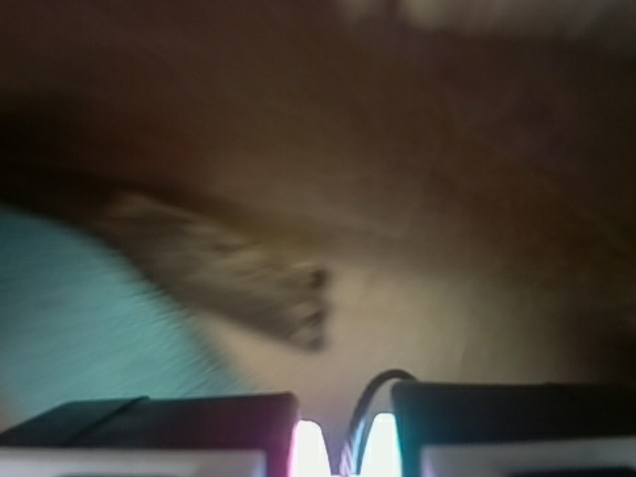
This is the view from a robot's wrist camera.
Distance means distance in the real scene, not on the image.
Straight-line distance, pixel 170,218 to pixel 123,376: 4 centimetres.
Seen from the camera, pixel 5,348 lies at a depth of 10 centimetres.
The distance between the camera and pixel 560,337 comes out to 11 centimetres.
